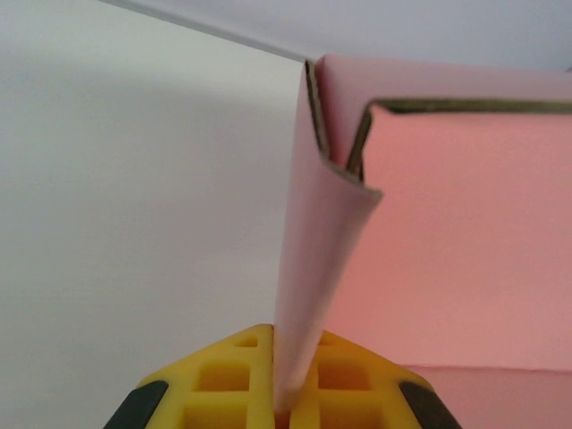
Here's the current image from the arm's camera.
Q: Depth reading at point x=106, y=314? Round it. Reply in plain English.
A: Around 0.24 m.
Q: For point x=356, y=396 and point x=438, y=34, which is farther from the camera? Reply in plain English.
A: I'd go with point x=438, y=34.
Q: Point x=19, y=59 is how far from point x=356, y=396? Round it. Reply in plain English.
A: roughly 0.38 m
